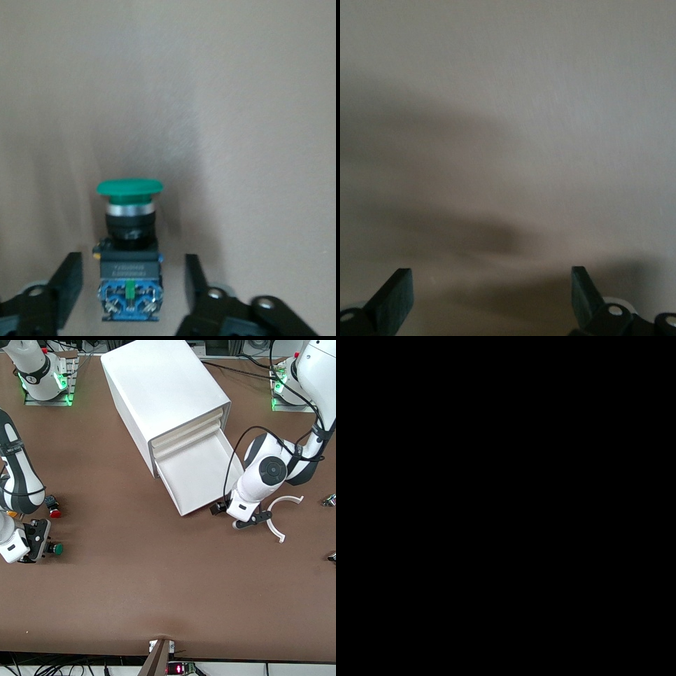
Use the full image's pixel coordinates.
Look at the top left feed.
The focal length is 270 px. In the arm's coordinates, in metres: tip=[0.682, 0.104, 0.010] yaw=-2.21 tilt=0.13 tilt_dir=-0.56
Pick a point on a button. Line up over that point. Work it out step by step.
Button: at (129, 263)
Going straight down, the gripper lands at: (134, 267)
Offset right in the image ≈ -0.002 m
Offset up in the image ≈ 0.008 m
Image right, in the arm's axes = (cos(yaw), sin(yaw)) = (cos(-2.21), sin(-2.21)) = (-0.597, -0.803)
Image up, in the arm's axes = (-sin(yaw), cos(yaw)) = (0.803, -0.597)
Move = offset right × image right + offset up × image up = -0.002 × (-0.597, -0.803) + 0.008 × (0.803, -0.597) = (0.008, -0.003) m
Target = tip + move = (0.682, 0.104) + (0.008, -0.003) = (0.690, 0.101) m
Distance to move = √(0.008² + (-0.003)²) = 0.009 m
Lined up before the move (within 0.02 m)? 0.009 < 0.02, so yes
